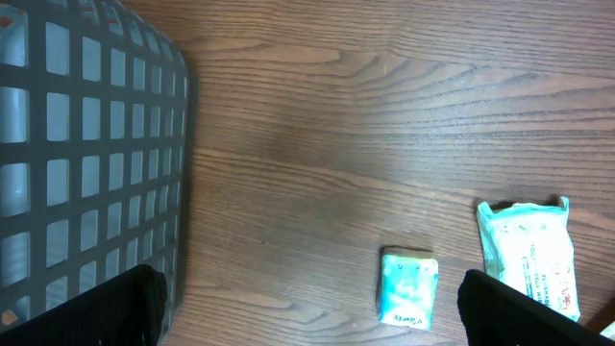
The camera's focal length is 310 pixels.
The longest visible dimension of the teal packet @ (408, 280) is 7.6 centimeters.
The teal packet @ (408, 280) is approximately 5.2 centimeters in width.
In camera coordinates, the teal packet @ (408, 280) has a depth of 30.5 centimeters.
